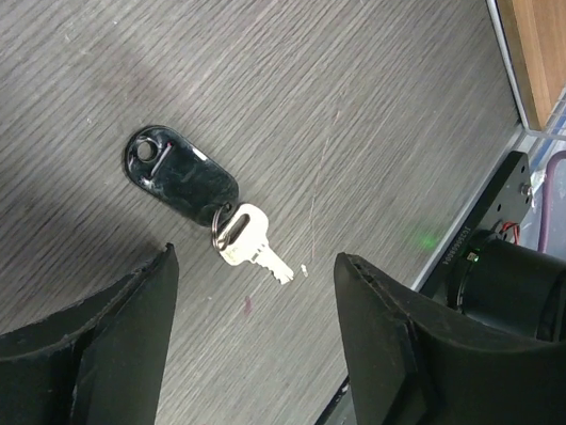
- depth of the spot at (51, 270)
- The range from the camera to the spot at (51, 270) is 5.0 in.
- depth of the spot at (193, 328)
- The range from the camera to the spot at (193, 328) is 6.7 in.
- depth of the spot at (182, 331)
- The range from the camera to the spot at (182, 331) is 6.6 in.
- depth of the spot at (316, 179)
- The range from the camera to the spot at (316, 179) is 7.7 in.
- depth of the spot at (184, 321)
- The range from the camera to the spot at (184, 321) is 6.6 in.
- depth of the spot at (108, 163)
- The range from the camera to the spot at (108, 163) is 5.1 in.
